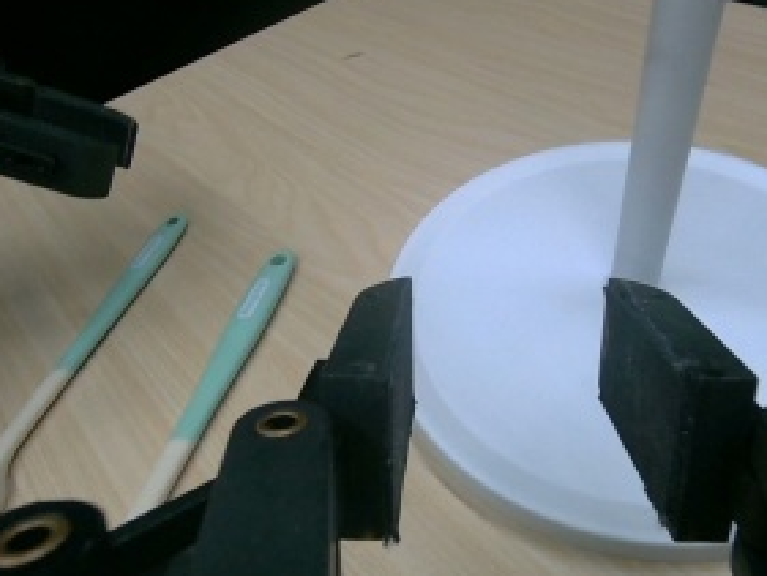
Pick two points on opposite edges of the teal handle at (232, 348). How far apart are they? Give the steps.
Physical size ≈ 10.0 cm
Edge pixels: (181, 438), (290, 251)
Size in the image = √((290 − 181)² + (438 − 251)²) = 216 px
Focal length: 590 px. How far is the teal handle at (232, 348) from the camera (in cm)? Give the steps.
Depth = focal length × physical size / size in the image = 590 × 10.0 / 216 = 27.3 cm
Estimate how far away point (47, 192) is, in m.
0.366
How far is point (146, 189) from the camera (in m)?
0.355
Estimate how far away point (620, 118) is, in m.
0.348
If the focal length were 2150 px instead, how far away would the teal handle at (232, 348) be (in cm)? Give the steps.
Depth = focal length × physical size / size in the image = 2150 × 10.0 / 216 = 99.5 cm
